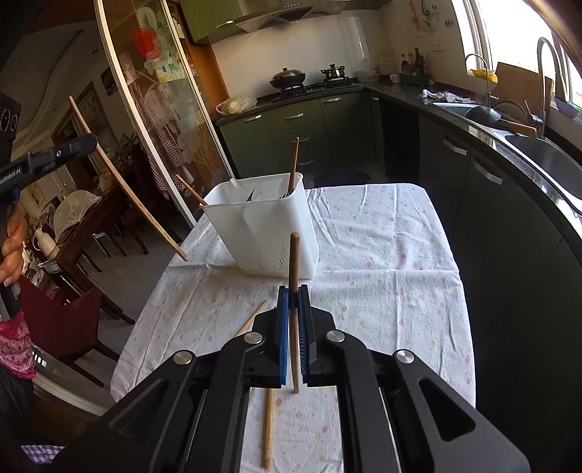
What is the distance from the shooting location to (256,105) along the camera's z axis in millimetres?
1713

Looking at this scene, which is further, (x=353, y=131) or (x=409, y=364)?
(x=353, y=131)

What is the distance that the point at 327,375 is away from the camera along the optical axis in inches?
2.62

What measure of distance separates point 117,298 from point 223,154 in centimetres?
167.4

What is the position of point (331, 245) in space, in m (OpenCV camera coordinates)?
(0.076, 0.008, 0.399)

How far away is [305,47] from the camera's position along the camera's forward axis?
62.53 inches

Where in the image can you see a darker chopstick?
[294, 277]

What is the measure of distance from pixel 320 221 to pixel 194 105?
1.596m

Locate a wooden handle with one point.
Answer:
[294,164]

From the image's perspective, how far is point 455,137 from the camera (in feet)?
1.754

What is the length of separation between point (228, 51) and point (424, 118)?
204.0 centimetres

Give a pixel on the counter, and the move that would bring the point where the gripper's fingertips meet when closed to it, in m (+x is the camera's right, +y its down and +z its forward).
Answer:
[382, 255], offset (0.154, -0.012, 0.220)

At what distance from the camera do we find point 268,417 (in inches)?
8.23

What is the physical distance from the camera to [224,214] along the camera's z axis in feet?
0.964

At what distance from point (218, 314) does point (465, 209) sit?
2.626 ft

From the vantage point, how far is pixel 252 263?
366mm

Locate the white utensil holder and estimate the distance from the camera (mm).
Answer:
(269,233), 296 mm

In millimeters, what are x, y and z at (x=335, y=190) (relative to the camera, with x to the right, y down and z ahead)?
(111, -120, 523)

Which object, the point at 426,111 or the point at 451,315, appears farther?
the point at 426,111

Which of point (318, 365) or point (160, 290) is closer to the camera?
point (318, 365)

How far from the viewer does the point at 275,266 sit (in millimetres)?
351
